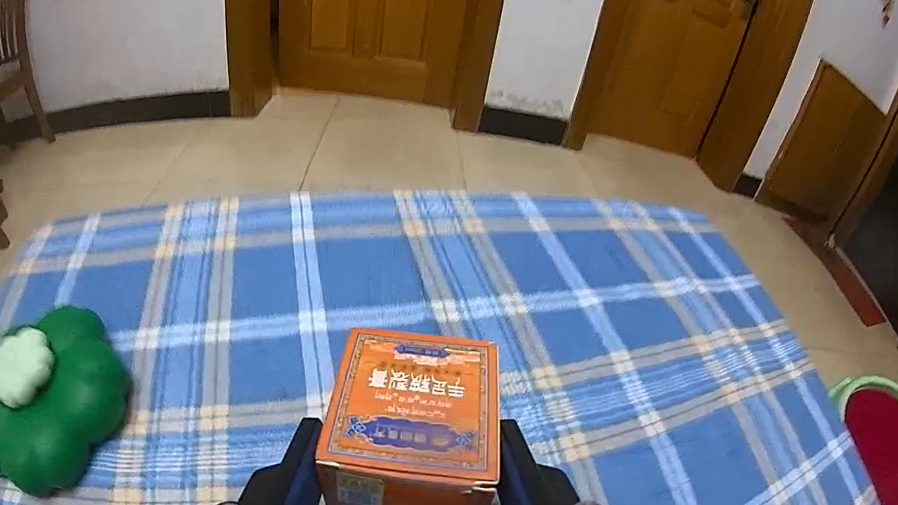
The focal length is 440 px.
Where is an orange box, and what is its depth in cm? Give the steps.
Location: (409, 439)
Edges: (324, 424), (498, 443)
Size in pixels = sqrt((498 - 324)^2 + (443 - 424)^2) = 175 px
Physical size ≈ 4.4 cm
Depth = focal length * physical size / size in pixels = 440 * 4.4 / 175 = 11.1 cm
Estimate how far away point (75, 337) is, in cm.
15.5
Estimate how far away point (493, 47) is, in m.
1.347
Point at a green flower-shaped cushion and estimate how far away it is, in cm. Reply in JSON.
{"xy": [62, 407], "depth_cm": 13.4}
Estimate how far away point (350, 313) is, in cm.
21.5
